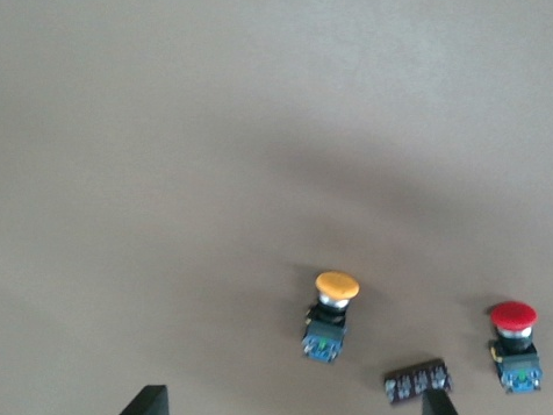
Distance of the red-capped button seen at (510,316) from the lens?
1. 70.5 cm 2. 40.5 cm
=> 2. 40.5 cm
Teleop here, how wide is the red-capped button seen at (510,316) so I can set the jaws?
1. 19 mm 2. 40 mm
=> 2. 40 mm
